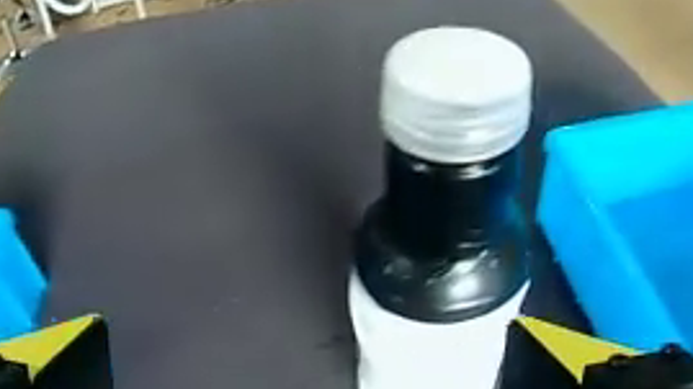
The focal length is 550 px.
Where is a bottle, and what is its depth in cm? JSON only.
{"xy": [439, 282], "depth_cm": 15.9}
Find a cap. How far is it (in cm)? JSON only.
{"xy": [454, 106], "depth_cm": 13.1}
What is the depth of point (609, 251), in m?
0.25
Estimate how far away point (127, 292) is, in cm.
33.2
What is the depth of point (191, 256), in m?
0.35
